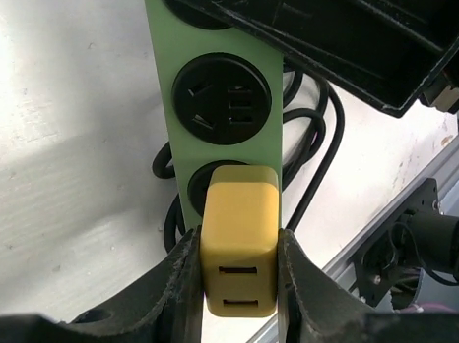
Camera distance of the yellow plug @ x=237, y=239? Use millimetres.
122 millimetres, roughly.
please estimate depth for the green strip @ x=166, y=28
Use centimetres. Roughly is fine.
Roughly 13 centimetres from the viewpoint.
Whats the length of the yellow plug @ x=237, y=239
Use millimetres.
54 millimetres.
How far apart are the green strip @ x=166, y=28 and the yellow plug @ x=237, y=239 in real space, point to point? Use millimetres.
I'd say 73 millimetres.
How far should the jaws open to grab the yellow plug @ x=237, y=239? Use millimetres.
I'd estimate 24 millimetres.
